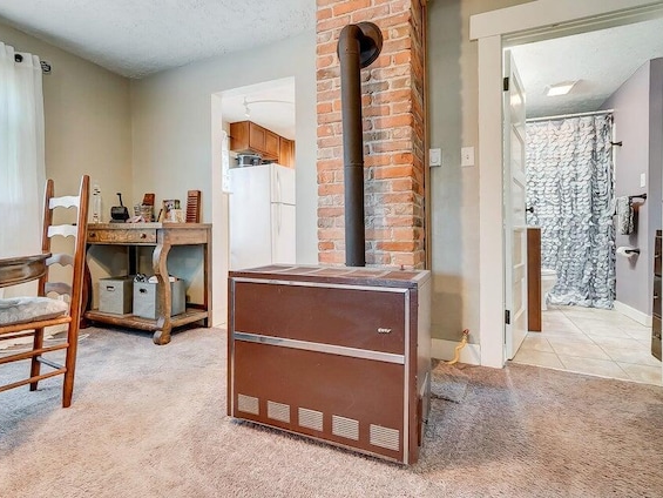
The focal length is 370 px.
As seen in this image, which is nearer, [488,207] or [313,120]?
[488,207]

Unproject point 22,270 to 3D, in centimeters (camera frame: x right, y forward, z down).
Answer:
(-114, 134, 8)

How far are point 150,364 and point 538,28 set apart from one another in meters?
2.93

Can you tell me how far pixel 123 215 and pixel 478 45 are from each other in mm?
3016

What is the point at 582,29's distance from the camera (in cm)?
200

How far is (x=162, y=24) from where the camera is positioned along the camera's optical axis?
2.59 metres

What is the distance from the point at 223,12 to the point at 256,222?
7.37 ft

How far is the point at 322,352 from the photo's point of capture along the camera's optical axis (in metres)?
1.31

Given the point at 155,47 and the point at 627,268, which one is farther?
the point at 627,268

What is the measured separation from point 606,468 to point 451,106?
189 cm

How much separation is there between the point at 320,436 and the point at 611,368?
1.88m

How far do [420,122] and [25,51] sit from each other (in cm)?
294

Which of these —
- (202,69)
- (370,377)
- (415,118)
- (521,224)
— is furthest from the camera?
(202,69)

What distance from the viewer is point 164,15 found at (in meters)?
2.50

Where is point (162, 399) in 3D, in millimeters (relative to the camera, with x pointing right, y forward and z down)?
(-795, 1714, 709)

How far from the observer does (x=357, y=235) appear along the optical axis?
6.16 ft

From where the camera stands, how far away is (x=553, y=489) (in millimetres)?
1104

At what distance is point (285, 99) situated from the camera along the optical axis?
391 centimetres

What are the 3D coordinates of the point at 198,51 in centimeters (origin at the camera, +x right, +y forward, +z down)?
(-109, 301, -163)

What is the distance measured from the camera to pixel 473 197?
2.19 m

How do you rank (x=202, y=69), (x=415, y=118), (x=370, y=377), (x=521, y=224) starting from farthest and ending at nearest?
(x=202, y=69)
(x=521, y=224)
(x=415, y=118)
(x=370, y=377)

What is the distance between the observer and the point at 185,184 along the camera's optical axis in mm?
3282

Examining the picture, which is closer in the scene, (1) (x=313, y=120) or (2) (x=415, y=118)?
(2) (x=415, y=118)
